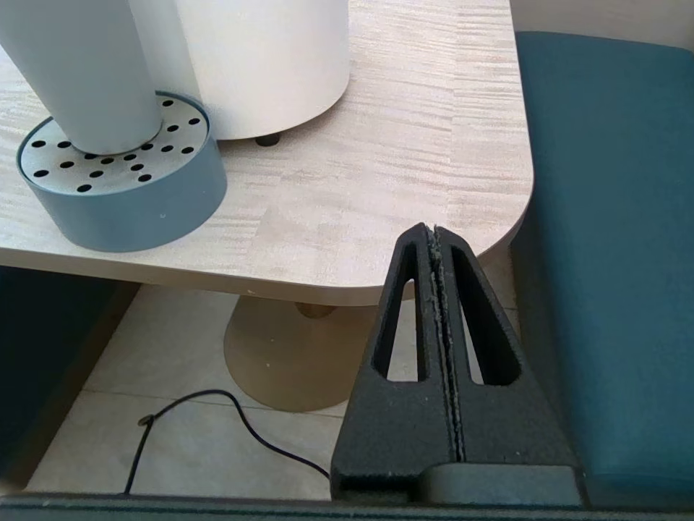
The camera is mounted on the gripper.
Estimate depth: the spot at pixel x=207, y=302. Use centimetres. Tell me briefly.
From the lens, the spot at pixel x=207, y=302 is about 119.6 centimetres away.
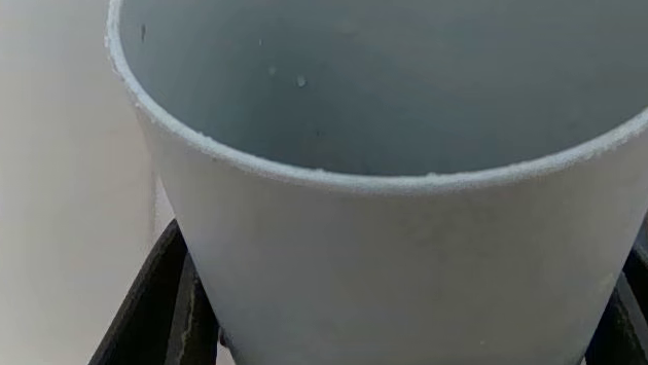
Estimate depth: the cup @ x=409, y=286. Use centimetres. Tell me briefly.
From the lens, the cup @ x=409, y=286 is about 6.8 centimetres away.
